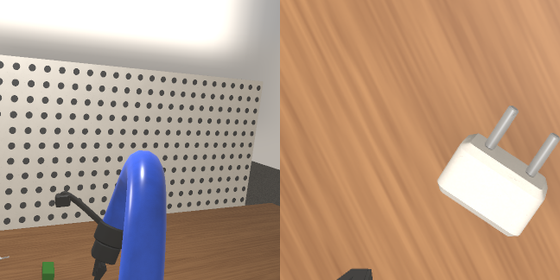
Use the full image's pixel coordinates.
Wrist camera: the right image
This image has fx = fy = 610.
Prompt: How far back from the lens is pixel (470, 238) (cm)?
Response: 26.2 cm

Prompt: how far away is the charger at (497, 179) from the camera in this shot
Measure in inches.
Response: 9.0 in

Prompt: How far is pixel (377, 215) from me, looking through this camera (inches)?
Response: 10.7 in

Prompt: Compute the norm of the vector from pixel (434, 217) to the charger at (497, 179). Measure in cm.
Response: 4.6 cm

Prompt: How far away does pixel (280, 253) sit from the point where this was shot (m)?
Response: 0.290 m

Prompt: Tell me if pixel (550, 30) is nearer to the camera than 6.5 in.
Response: no

